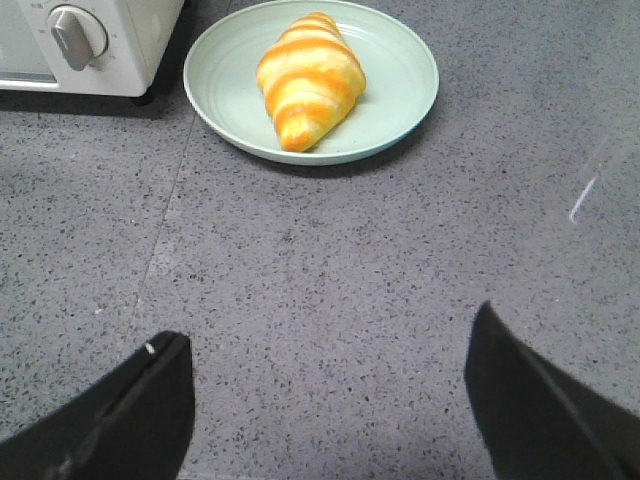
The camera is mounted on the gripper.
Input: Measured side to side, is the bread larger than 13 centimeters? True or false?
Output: false
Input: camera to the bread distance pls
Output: 35.4 centimeters from the camera.
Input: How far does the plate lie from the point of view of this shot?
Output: Close to 41.7 centimeters.
